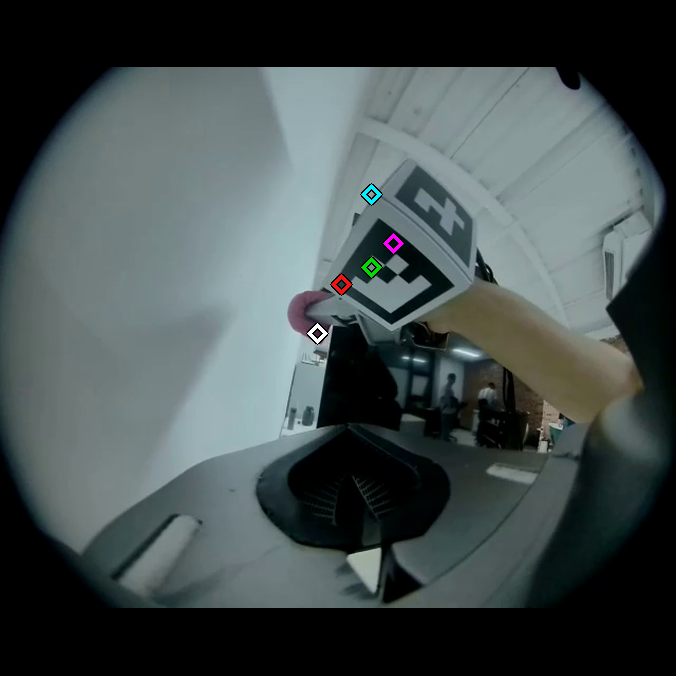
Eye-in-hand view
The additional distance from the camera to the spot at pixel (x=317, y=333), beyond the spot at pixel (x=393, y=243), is 155 mm.
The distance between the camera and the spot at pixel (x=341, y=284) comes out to 93 mm.
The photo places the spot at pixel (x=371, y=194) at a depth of 1110 mm.
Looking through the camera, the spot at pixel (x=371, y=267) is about 76 mm away.
